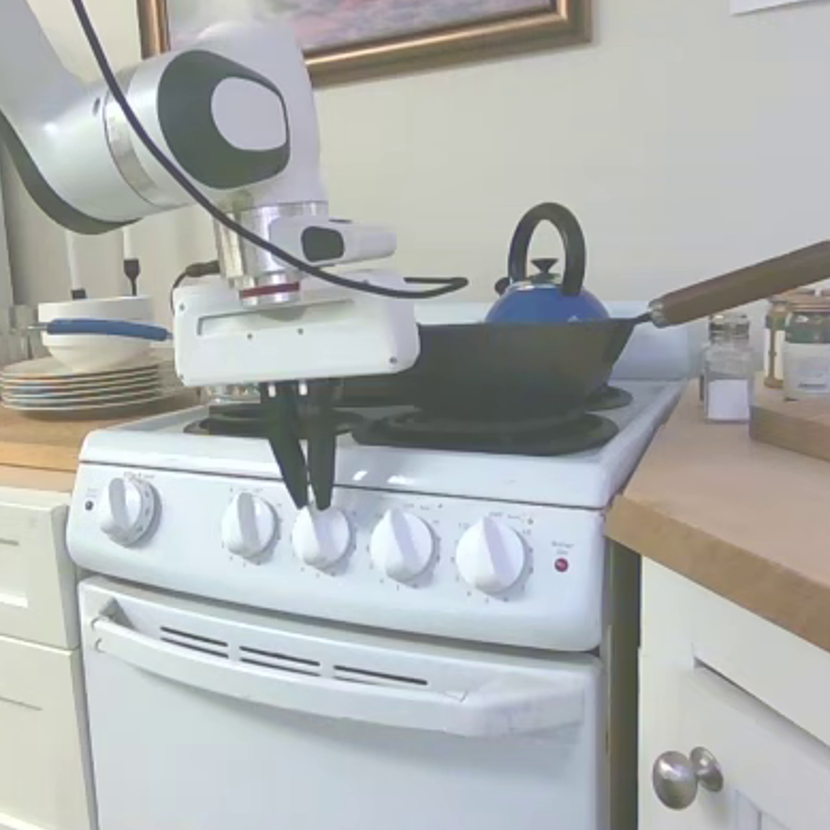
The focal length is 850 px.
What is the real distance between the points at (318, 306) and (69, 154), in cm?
19.2
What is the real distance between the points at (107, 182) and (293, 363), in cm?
17.9
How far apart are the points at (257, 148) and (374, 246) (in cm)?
10.4
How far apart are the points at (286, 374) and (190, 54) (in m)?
0.228
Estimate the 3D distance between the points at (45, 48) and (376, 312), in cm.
27.8
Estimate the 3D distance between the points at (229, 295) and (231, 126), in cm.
15.2
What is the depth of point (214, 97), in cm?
50.4
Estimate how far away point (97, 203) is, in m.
0.556
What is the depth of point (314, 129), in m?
0.605
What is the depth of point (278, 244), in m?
0.582
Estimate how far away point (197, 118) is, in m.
0.498
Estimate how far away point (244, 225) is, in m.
0.588
